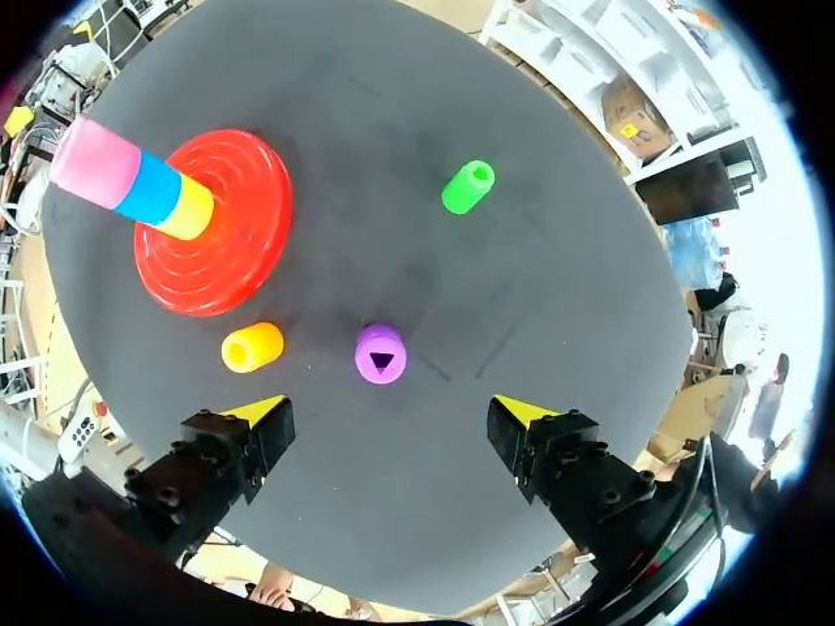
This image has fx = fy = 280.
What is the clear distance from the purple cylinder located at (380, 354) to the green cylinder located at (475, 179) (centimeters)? 10.6
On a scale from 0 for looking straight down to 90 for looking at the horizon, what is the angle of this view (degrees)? 10
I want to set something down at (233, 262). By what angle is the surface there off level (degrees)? 4
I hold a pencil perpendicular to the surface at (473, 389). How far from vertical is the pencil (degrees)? 0
